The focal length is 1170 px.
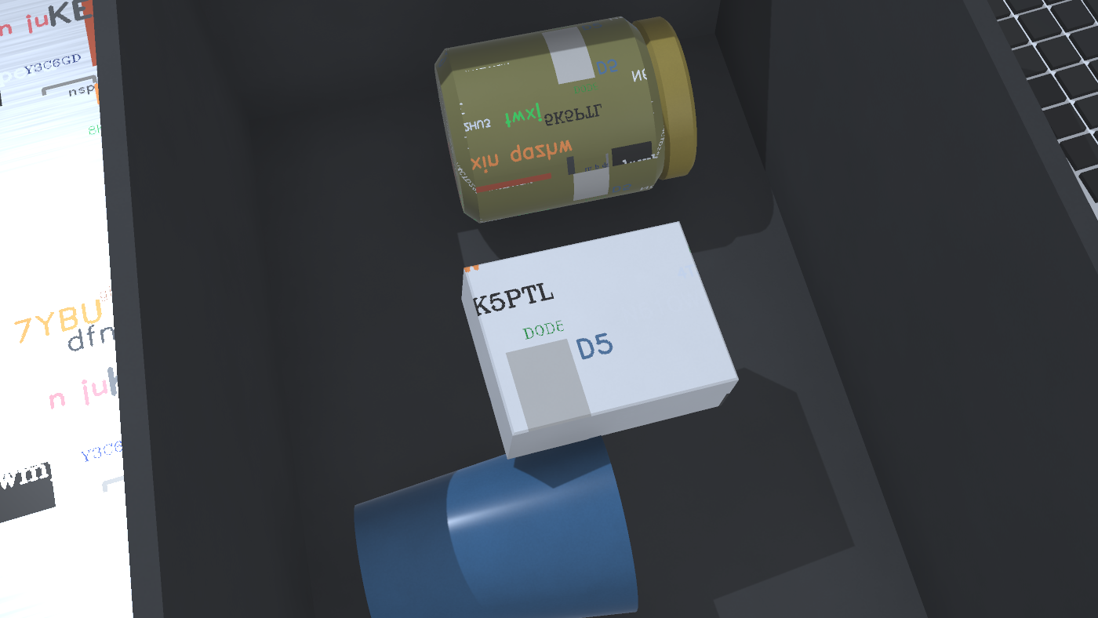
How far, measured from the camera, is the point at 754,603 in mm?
484

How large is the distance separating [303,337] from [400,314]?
46mm

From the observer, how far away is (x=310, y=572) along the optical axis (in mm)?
492

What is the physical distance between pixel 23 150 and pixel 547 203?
0.897 feet

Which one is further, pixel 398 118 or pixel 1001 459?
pixel 398 118

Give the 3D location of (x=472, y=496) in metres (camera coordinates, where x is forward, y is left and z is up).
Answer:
(0.437, 0.029, -0.070)

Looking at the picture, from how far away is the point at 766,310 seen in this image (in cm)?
54.4

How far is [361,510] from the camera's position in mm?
445

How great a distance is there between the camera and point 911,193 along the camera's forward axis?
0.412 meters

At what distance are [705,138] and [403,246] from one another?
16.1cm

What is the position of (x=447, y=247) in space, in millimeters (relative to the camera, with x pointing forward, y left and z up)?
(561, 49, 30)

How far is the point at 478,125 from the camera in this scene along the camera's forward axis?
19.70 inches

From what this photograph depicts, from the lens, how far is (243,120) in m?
0.576

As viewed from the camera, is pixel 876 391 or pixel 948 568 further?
pixel 876 391

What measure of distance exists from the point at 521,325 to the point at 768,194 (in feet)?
0.631

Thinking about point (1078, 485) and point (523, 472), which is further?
point (523, 472)

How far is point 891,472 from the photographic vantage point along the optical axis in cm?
48.9

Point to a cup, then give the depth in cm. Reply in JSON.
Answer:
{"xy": [502, 541], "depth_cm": 42.7}
